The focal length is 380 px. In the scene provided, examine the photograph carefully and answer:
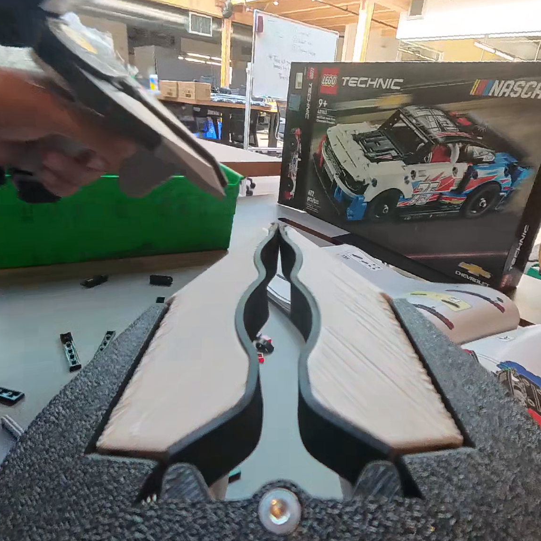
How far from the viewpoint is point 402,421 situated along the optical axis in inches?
2.66

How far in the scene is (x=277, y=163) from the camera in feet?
2.803

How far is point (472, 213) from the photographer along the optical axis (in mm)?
474

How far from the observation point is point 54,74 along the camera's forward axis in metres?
0.254

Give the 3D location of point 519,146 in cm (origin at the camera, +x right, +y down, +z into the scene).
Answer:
(28.1, -13.9, 41.8)

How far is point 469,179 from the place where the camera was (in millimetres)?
471

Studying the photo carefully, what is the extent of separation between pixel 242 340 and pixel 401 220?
0.529m

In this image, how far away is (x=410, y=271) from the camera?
0.521m

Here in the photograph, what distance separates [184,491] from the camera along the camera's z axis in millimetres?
58

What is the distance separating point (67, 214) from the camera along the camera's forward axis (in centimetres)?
41.8

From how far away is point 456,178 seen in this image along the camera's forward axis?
0.485 metres

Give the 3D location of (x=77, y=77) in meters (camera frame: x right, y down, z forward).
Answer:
(-0.120, -0.120, 0.242)

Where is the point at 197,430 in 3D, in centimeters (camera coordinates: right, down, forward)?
(-1.3, 2.8, 6.7)
